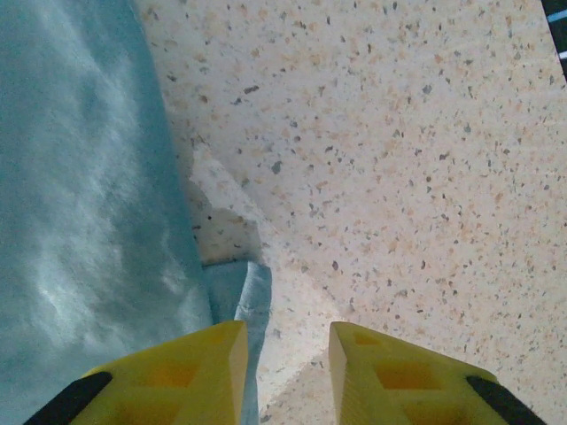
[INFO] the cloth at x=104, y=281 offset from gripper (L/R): Left: 55 millimetres
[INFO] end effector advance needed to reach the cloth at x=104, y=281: 14 millimetres
